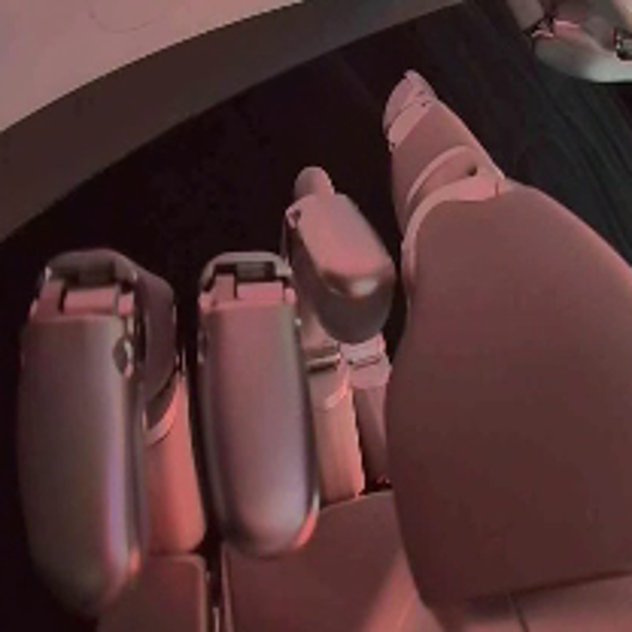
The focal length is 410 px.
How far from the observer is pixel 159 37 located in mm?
207

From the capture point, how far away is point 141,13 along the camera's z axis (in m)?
0.182

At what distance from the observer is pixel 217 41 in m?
0.258

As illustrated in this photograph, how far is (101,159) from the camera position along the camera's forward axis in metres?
0.264

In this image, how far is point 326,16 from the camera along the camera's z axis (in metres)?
0.337

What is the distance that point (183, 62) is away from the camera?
9.90 inches

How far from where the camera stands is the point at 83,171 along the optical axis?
0.846 feet
